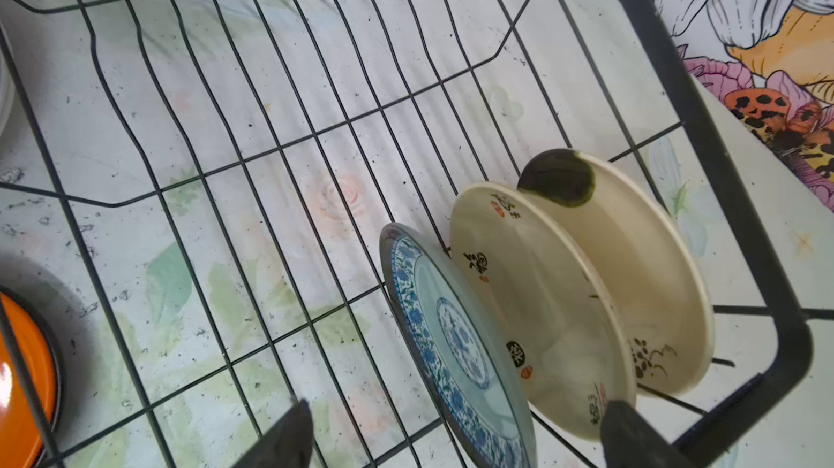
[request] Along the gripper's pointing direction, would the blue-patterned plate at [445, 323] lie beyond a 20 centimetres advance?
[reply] no
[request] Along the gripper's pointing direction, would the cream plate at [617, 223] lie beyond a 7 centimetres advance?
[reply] yes
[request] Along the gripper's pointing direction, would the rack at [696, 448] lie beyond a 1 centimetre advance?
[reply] yes
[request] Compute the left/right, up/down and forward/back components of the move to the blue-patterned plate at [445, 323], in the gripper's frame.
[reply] left by 0.6 centimetres; down by 6.6 centimetres; forward by 10.8 centimetres
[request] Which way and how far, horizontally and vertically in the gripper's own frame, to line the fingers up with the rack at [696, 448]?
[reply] right by 10.2 centimetres; down by 6.2 centimetres
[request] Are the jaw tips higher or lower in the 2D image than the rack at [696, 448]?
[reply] higher
